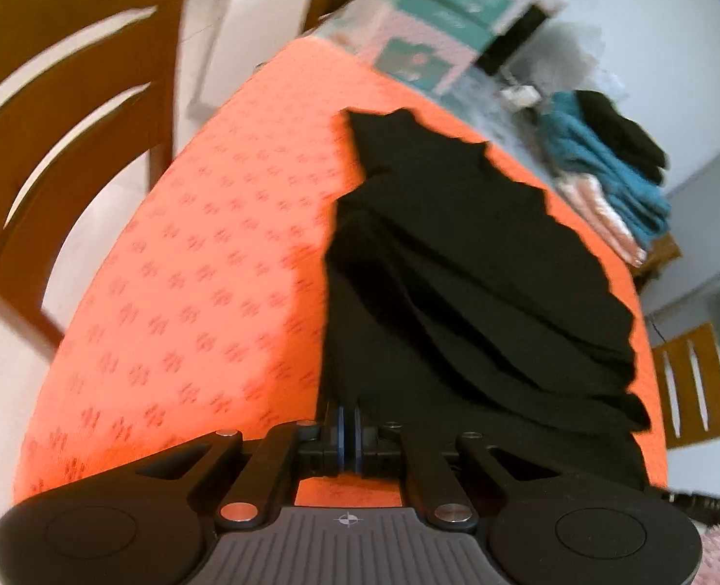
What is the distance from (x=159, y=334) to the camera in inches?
6.68

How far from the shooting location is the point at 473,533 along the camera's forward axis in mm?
53

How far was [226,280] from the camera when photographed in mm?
204

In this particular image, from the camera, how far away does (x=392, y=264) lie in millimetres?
239

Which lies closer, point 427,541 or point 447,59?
point 427,541

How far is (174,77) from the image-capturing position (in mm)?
400

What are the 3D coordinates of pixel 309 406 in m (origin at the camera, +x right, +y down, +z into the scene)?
(-0.028, 0.062, 0.193)

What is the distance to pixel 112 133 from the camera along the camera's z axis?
361 mm

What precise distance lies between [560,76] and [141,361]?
1.06m

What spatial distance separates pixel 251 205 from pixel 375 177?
0.11m

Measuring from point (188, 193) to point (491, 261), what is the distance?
10.46 inches

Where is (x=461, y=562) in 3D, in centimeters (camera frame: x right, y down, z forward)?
(1.7, 4.2, 4.4)

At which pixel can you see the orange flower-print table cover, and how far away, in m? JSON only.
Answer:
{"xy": [197, 273], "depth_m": 0.197}

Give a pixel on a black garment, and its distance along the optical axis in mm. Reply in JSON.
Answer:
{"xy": [455, 283], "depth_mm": 283}

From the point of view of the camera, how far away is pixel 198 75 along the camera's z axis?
1144mm

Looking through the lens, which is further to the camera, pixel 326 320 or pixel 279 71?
pixel 279 71

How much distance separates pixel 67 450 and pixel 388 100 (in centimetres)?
48.2

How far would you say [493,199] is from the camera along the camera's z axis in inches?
16.14

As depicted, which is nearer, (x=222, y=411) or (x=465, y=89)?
(x=222, y=411)
